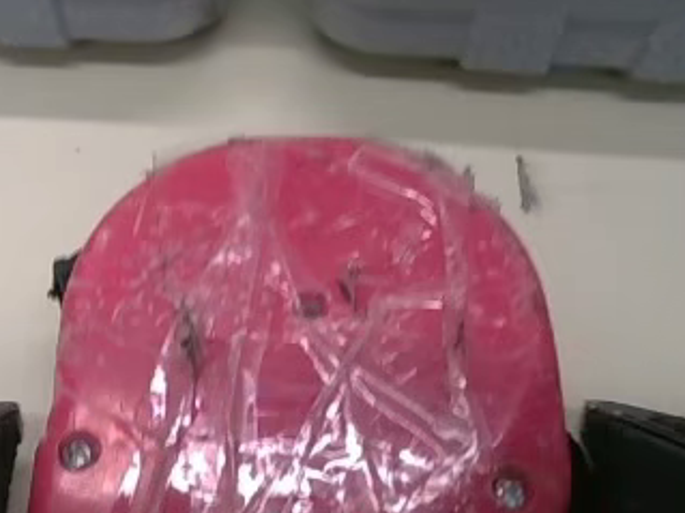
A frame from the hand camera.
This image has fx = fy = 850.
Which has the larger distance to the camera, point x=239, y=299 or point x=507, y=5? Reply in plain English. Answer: It would be point x=507, y=5.
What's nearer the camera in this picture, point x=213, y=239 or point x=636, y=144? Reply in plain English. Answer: It looks like point x=213, y=239 is nearer.
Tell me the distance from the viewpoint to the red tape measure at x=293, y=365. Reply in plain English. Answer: Somewhere near 3.5 inches.
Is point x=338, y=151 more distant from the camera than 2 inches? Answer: yes
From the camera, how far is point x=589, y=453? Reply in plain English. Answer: Its depth is about 4.1 inches.
